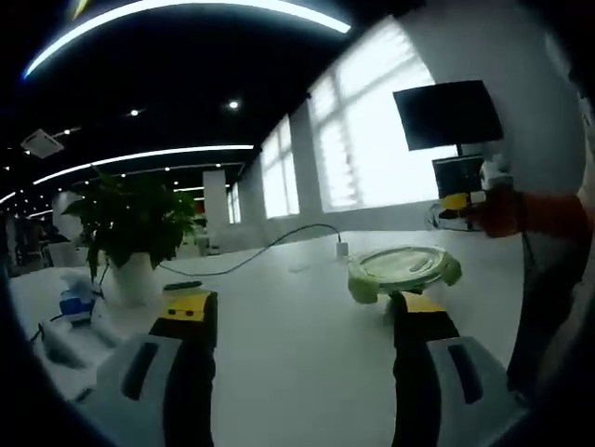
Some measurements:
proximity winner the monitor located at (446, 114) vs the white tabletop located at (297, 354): The white tabletop
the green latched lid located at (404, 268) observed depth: 26 cm
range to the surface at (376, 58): 140 cm
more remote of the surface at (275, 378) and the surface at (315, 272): The surface at (315, 272)
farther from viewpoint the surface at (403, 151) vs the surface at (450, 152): The surface at (403, 151)
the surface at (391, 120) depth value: 146 cm
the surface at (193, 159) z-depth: 433 cm
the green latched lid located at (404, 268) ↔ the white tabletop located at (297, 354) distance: 19 cm
